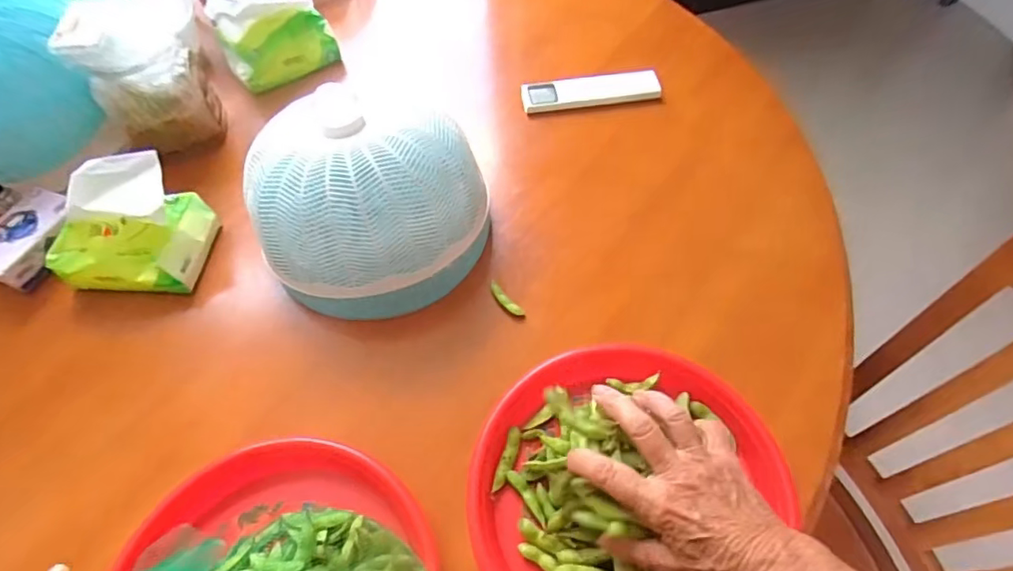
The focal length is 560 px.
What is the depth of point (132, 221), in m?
0.533
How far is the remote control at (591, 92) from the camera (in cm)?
72.5
